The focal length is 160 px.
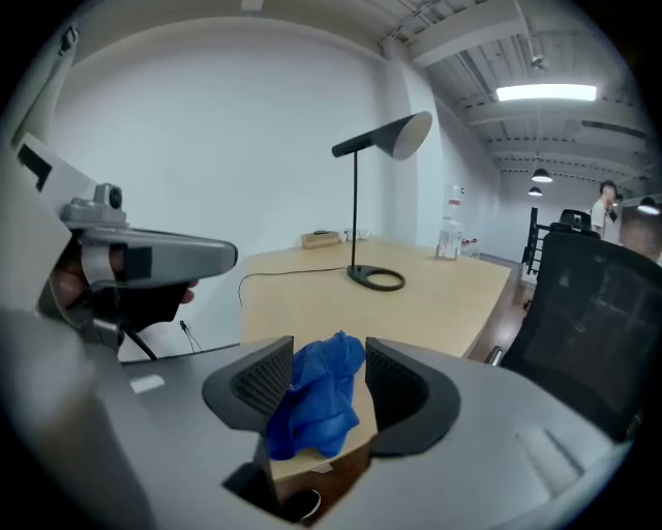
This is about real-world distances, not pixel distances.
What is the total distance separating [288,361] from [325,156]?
1204mm

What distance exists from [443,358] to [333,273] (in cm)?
51.7

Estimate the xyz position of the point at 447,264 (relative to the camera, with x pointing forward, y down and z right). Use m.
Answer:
(0.586, 0.013, 0.520)

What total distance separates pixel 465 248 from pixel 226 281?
3.132 metres

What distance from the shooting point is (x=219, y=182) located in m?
0.756

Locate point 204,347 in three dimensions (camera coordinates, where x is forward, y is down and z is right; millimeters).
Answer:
(928, 664, -957)

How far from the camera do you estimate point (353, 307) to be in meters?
0.366

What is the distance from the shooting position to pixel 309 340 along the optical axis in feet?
0.901

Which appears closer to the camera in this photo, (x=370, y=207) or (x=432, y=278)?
(x=432, y=278)

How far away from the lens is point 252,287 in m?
0.497

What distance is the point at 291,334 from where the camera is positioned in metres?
0.287

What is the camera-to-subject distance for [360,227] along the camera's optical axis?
125.1 cm

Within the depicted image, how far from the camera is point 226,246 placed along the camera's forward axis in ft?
0.336

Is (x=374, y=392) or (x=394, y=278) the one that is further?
(x=394, y=278)

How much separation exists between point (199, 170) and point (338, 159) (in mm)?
930

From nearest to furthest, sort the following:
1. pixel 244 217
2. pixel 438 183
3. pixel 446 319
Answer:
pixel 446 319, pixel 244 217, pixel 438 183

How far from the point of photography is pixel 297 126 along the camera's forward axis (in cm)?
84.7
